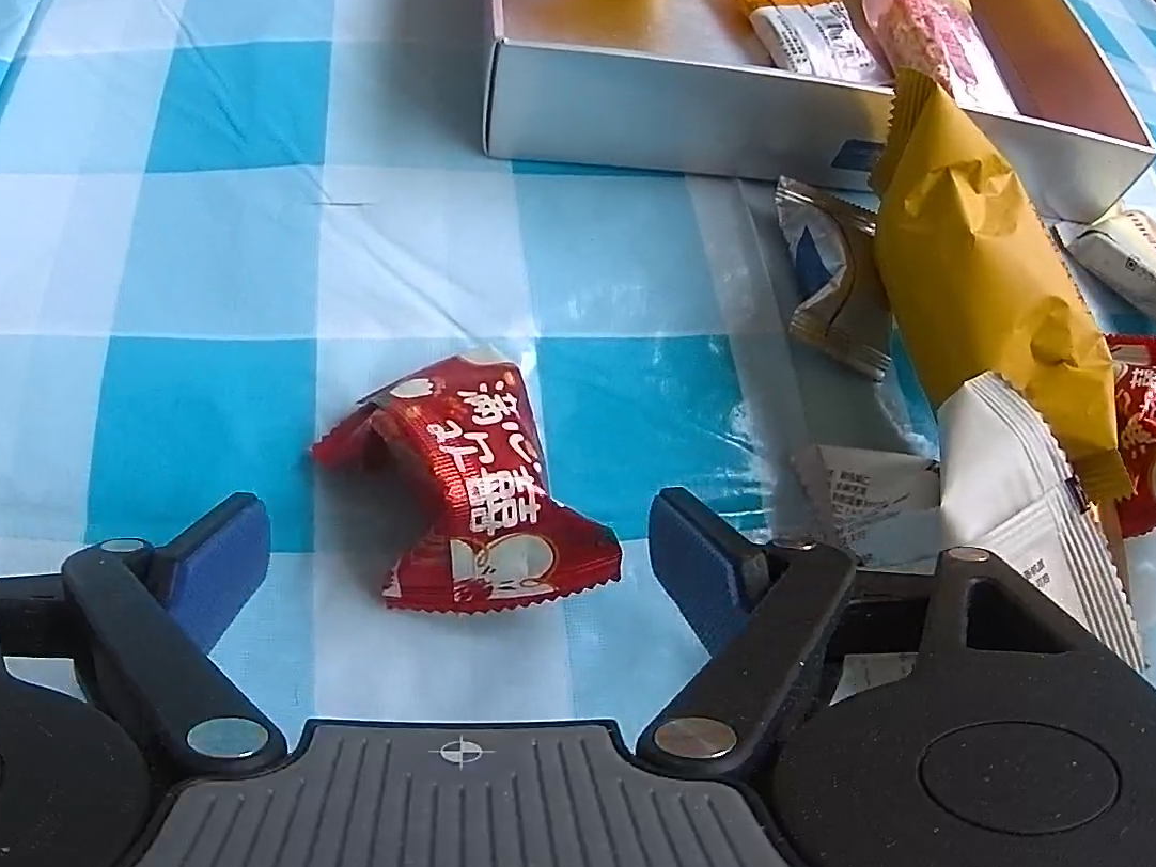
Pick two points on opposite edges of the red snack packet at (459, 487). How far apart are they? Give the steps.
Actual span ≈ 5.6 cm
Edge pixels: (404, 377), (519, 608)
Span in the image = √((519 − 404)² + (608 − 377)²) = 258 px
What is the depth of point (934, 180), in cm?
16.8
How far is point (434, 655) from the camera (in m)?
0.163
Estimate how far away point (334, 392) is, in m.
0.192
